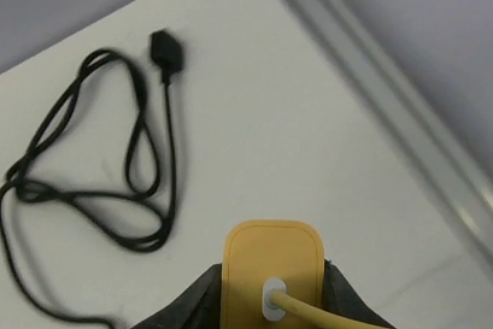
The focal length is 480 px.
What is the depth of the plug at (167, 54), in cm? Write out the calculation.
Real size ≈ 4.2 cm
Edges: (155, 32), (177, 72)
Size in pixels = √((177 - 155)² + (72 - 32)²) = 46 px
Distance = focal length × real size / size in pixels = 480 × 4.2 / 46 = 43.8 cm
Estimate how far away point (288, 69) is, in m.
0.48
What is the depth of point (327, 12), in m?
0.51
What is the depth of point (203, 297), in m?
0.11
